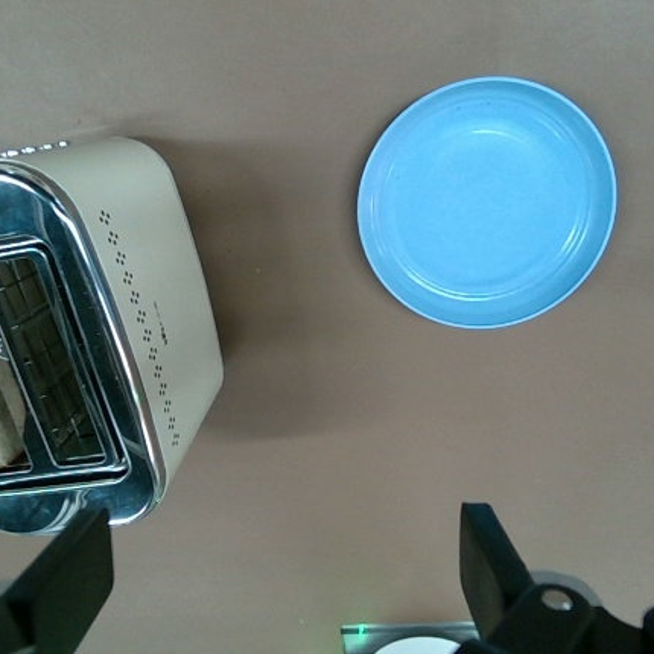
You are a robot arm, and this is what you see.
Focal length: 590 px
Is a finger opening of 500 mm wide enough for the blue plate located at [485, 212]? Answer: yes
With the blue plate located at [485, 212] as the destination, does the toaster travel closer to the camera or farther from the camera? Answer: farther
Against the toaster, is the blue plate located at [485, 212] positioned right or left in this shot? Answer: right
